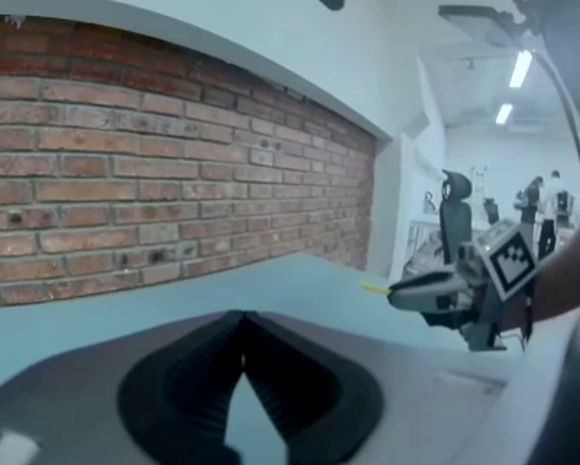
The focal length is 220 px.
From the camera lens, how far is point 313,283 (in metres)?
0.682

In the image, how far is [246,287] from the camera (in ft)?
1.975

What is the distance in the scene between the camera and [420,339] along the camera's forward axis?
440 millimetres

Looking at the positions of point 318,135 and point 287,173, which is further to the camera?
point 318,135

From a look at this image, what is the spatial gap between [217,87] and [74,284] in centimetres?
66.2

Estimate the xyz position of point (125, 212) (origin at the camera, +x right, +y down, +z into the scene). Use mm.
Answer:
(-385, -42, 422)

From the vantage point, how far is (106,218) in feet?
1.278

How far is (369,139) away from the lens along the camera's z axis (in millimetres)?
1434

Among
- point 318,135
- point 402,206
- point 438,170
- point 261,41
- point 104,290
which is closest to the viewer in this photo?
point 104,290

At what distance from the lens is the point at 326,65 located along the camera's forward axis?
0.701 metres

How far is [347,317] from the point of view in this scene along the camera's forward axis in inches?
20.27

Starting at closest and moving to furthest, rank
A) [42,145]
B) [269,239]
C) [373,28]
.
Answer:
[42,145], [269,239], [373,28]

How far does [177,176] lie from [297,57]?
53.1 centimetres

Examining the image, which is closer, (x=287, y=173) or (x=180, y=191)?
(x=180, y=191)

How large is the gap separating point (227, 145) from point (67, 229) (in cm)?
49.2

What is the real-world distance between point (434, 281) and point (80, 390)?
385 millimetres

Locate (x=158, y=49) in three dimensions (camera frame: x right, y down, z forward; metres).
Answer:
(-0.313, -0.469, 0.378)

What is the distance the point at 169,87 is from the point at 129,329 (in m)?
0.583

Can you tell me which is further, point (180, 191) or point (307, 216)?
point (307, 216)

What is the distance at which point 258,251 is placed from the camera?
79.5cm

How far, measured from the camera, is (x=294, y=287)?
2.105 feet

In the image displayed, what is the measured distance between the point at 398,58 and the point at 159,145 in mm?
1738

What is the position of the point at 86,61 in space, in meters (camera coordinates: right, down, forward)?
(-0.430, -0.379, 0.260)
